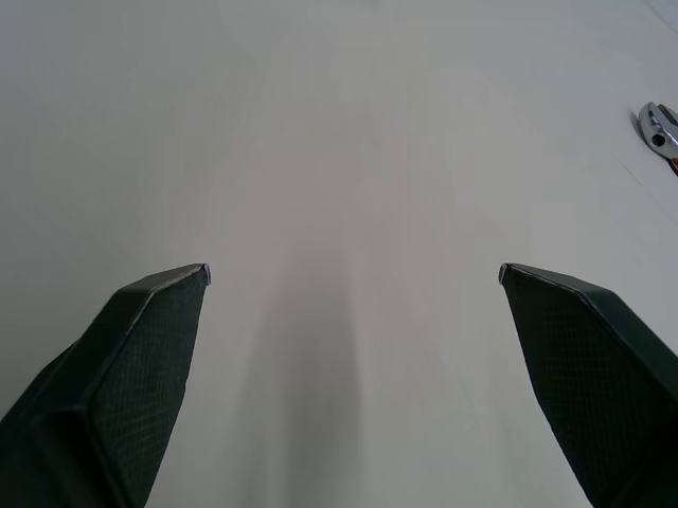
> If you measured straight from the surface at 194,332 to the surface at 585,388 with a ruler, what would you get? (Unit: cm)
approx. 7.6 centimeters
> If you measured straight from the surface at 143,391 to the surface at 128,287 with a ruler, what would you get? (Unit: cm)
approx. 1.9 centimeters
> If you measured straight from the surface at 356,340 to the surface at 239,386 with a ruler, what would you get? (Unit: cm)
approx. 4.5 centimeters
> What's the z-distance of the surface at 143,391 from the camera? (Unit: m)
approx. 0.065 meters
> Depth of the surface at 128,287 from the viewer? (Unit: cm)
approx. 7.4 centimeters
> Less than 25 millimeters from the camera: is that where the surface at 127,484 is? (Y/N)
N
